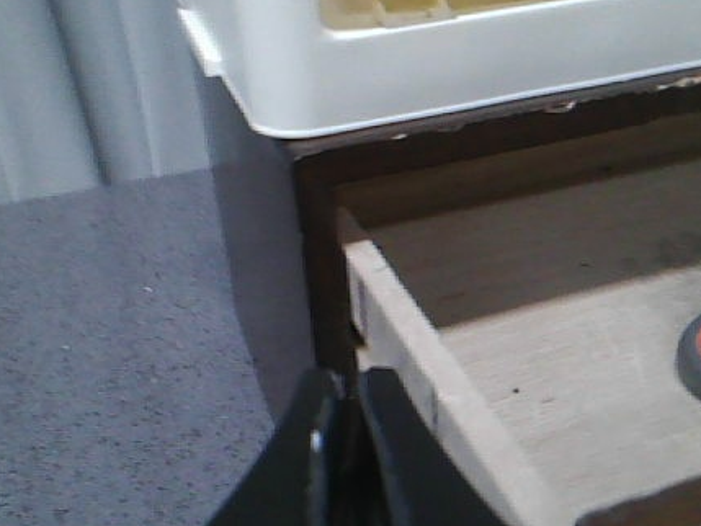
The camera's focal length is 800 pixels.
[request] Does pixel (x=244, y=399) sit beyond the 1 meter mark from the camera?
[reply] No.
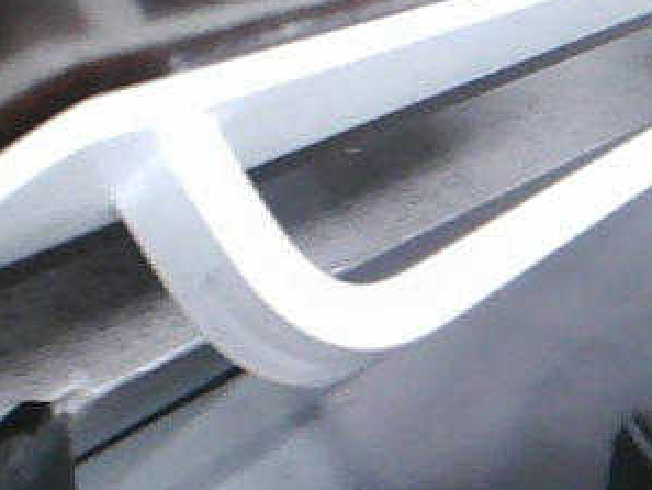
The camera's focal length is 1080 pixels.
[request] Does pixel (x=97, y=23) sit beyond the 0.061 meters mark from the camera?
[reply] Yes.
